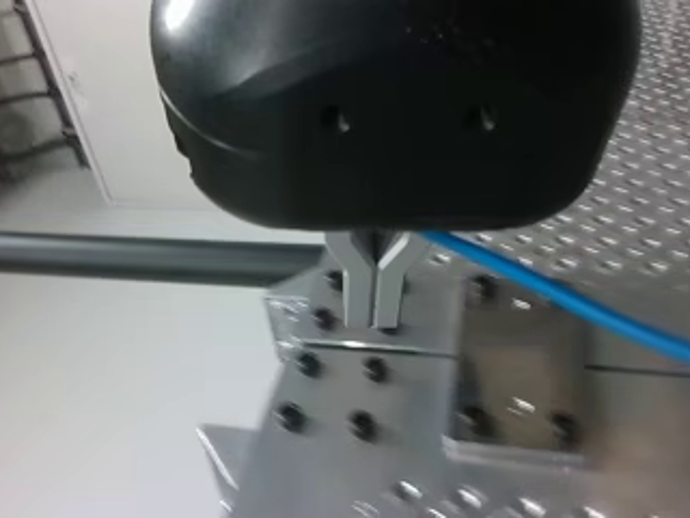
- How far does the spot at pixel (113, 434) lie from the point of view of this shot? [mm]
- 1222 mm
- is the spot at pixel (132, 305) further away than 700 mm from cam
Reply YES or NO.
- YES
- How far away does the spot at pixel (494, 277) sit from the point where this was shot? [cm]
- 31.3 cm
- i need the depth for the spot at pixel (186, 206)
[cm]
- 179.9 cm
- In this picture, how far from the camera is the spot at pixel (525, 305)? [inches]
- 11.6 in
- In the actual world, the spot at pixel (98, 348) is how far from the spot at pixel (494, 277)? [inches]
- 49.9 in
